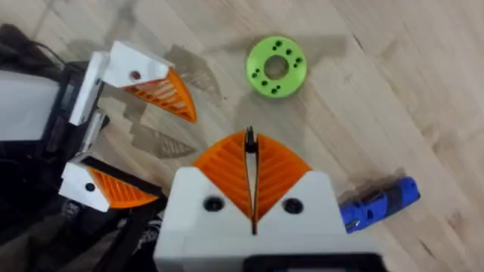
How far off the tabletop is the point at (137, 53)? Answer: 17.5 cm.
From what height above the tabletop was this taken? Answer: 43.7 cm.
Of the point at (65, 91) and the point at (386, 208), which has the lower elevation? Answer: The point at (386, 208).
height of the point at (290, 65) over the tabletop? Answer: 2.0 cm.
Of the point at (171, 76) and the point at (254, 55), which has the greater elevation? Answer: The point at (171, 76).
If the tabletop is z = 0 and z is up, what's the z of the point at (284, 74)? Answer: 0.0 cm.
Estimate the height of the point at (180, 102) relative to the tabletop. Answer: 16.3 cm.
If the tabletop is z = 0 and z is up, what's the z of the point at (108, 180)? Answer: 17.4 cm.
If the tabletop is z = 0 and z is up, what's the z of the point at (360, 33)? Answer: 0.0 cm.
